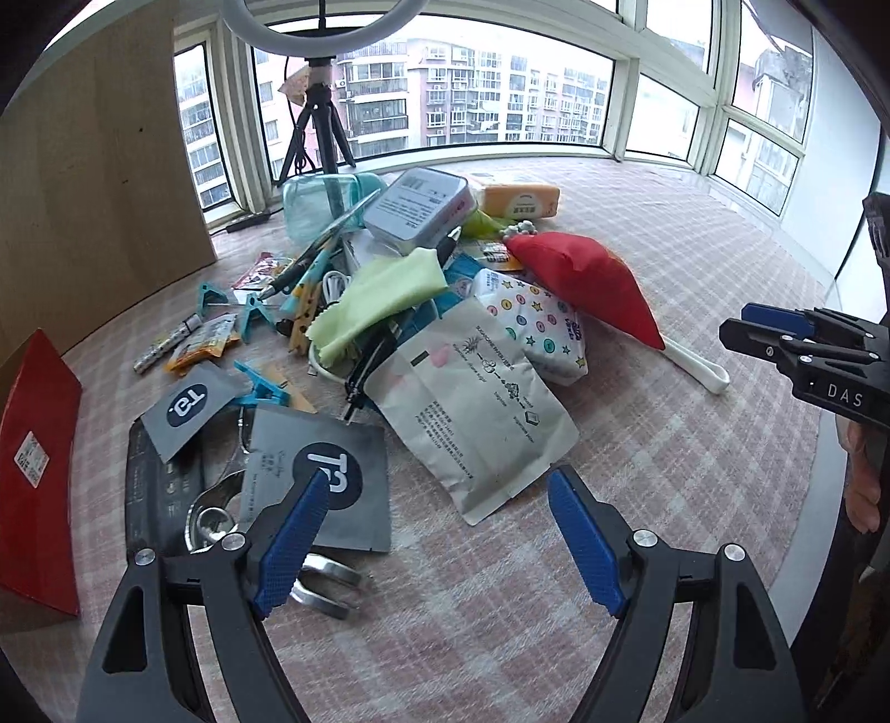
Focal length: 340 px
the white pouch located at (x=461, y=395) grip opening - 7.4 cm
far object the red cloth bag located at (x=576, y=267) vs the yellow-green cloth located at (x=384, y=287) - the yellow-green cloth
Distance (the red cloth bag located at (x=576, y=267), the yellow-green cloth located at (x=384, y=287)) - 10.9 cm
